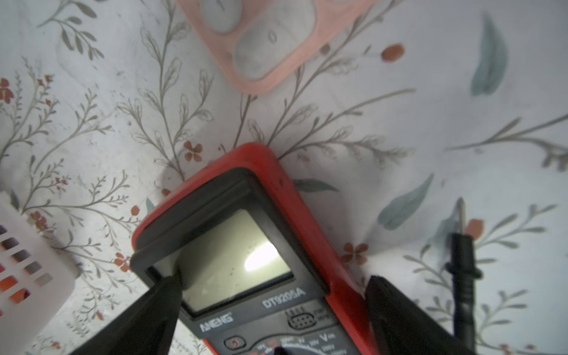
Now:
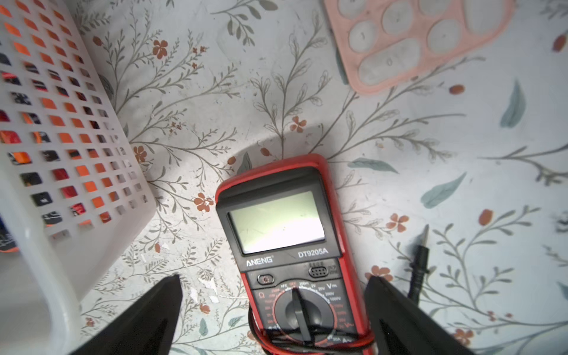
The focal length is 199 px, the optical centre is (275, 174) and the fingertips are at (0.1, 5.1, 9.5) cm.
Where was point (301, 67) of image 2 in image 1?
[170, 73]
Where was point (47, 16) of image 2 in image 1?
out of view
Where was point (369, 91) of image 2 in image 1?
[261, 88]
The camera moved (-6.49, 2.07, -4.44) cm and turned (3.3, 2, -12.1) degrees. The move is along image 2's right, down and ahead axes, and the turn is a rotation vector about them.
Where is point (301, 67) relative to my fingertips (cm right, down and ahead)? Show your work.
In image 1: (170, 73)
Lens distortion: small
With the camera's turn undone = (170, 73) rotated by (-3.3, -2, 12.1) degrees = (187, 65)
Shift in x = 187 − 301 = -114 px
Pixels from centre = 187 − 275 = -88 px
Depth = (focal length × move right − pixels from centre × move ahead) ÷ shift = (199 × (-6.49) − (-88) × (-4.44)) ÷ (-114) = (-1291.51 − 390.72) ÷ (-114) = -1682.23 ÷ (-114) = 14.8 cm
Right of the camera ≈ 1.9 cm
Down from the camera ≈ -7.3 cm
From the fingertips = (right, down, depth) − fingertips = (1.9, -7.3, 14.8) − (0.1, 5.1, 9.5) = (1.8, -12.4, 5.3) cm
Would the fingertips close on that exact spot? no
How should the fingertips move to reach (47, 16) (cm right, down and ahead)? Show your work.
In image 1: out of view, so can't triangulate
Depth ≈ 15.1 cm
Right of the camera ≈ -17.4 cm
Down from the camera ≈ -11.2 cm
From the fingertips = (right, down, depth) − fingertips = (-17.4, -11.2, 15.1) − (0.1, 5.1, 9.5) = (-17.5, -16.3, 5.6) cm
Would the fingertips close on that exact spot? no
